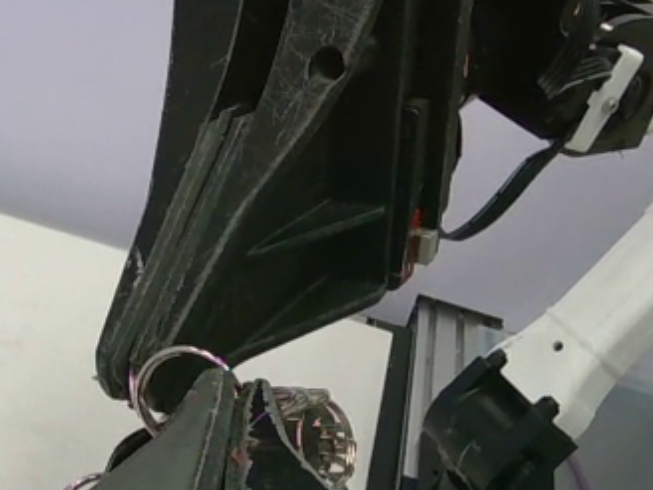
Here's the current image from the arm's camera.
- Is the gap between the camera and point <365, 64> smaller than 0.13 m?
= nope
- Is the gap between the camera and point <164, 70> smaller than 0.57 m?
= nope
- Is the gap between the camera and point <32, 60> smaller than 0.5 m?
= nope
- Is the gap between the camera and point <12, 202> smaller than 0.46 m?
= nope
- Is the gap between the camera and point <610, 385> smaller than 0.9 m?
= yep
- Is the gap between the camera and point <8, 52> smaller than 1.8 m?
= yep
